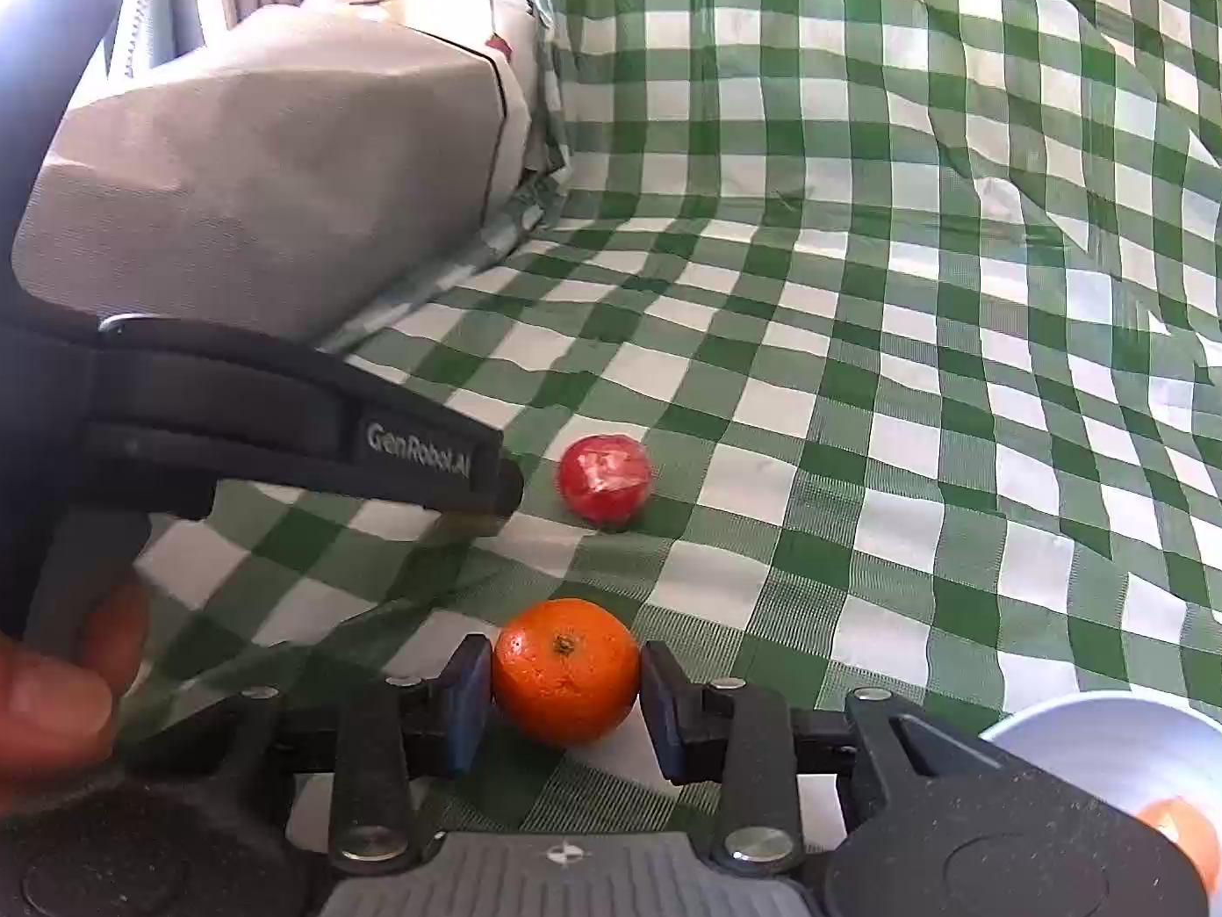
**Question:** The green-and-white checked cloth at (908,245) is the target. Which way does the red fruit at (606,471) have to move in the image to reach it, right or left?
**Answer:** right

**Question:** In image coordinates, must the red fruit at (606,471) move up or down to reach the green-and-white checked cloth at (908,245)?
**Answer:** up

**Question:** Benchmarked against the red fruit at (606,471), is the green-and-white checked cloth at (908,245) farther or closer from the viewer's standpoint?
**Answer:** farther

